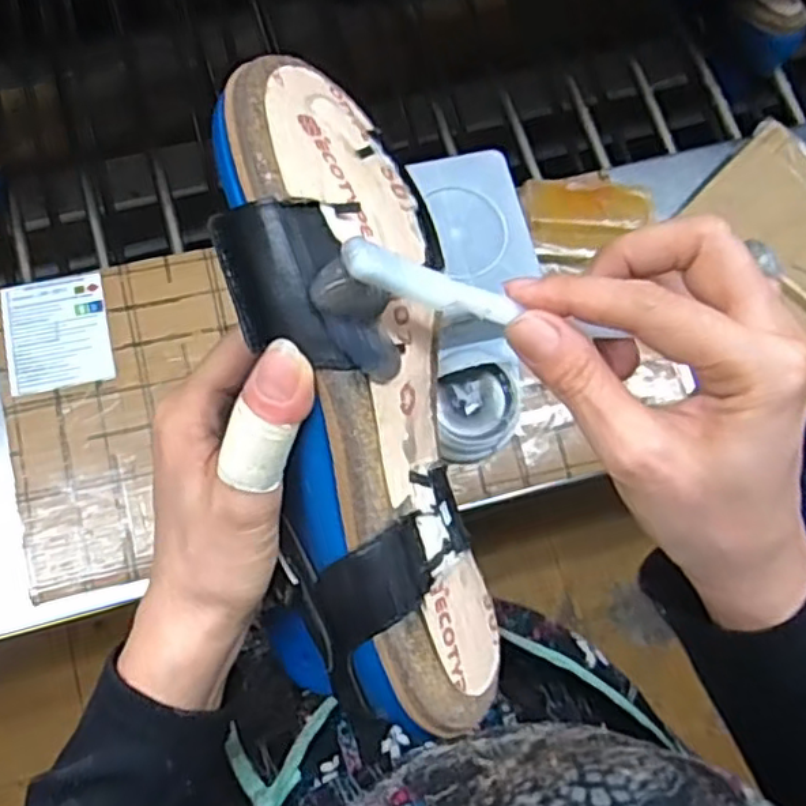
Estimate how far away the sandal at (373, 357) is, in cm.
26.3
